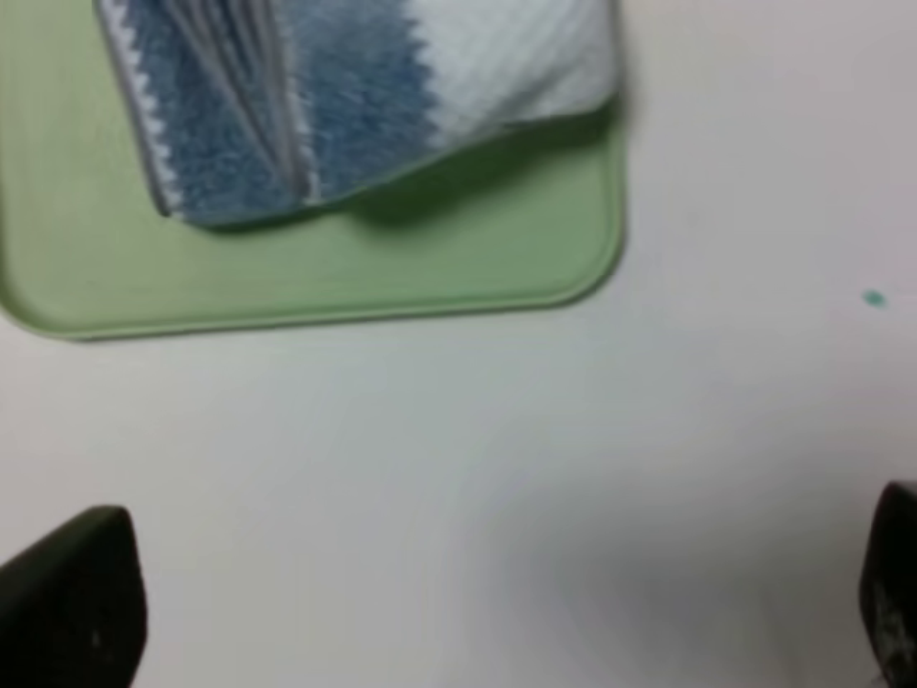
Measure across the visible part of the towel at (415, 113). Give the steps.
True size ≈ 17.5 cm
Edges: (131, 113), (585, 113)
Size in pixels = 585 - 131 = 454 px
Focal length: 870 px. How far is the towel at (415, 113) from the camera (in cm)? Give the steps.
Depth = focal length · true size / size in pixels = 870 · 17.5 / 454 = 33.5 cm
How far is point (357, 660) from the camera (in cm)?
38.1
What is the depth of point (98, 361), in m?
0.370
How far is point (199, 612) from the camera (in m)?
0.110
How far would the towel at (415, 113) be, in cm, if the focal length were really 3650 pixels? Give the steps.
Depth = focal length · true size / size in pixels = 3650 · 17.5 / 454 = 140.7 cm
